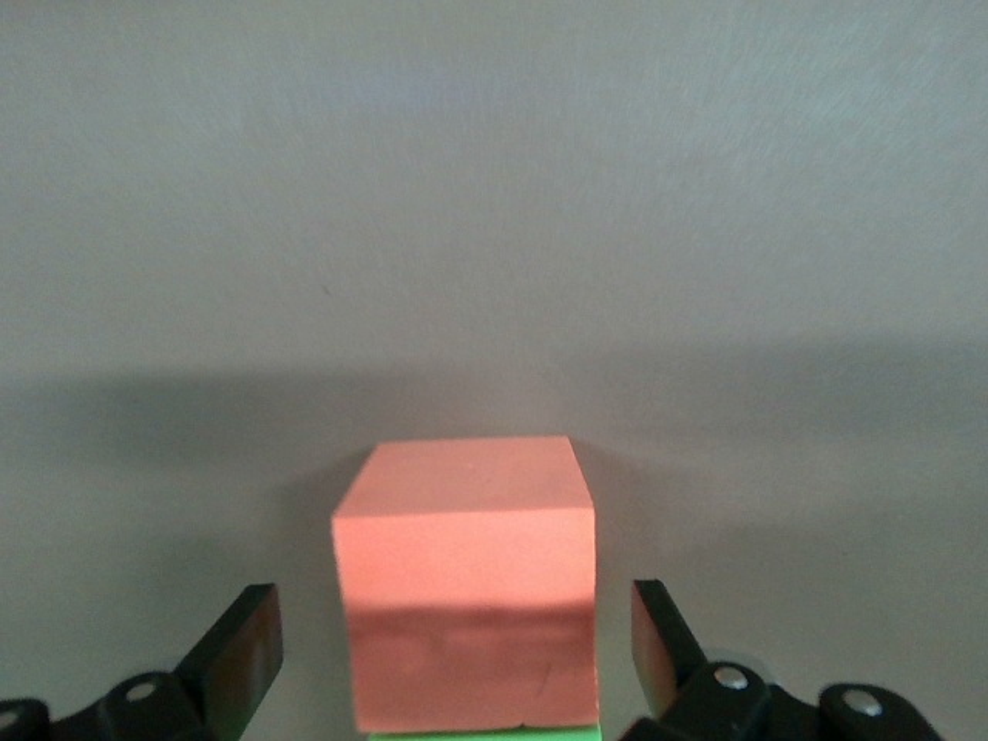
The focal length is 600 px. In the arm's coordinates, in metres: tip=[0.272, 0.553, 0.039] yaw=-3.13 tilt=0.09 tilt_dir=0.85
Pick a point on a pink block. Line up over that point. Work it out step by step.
Pink block: pixel (465, 536)
Spot straight below the gripper: (458, 590)
Gap right in the picture ≈ 0.004 m
Gap up in the picture ≈ 0.027 m
Picture right, in the arm's axes = (cos(yaw), sin(yaw)) = (cos(-3.13), sin(-3.13)) = (-1.000, -0.012)
Picture up, in the arm's axes = (-sin(yaw), cos(yaw)) = (0.012, -1.000)
Move = gap right * picture right + gap up * picture up = 0.004 * (-1.000, -0.012) + 0.027 * (0.012, -1.000) = (-0.004, -0.027) m
Goal = tip + move = (0.272, 0.553) + (-0.004, -0.027) = (0.268, 0.526) m
Distance to move = sqrt((-0.004)^2 + (-0.027)^2) = 0.027 m
Lined up already (within 0.02 m)? 0.027 >= 0.02, so no
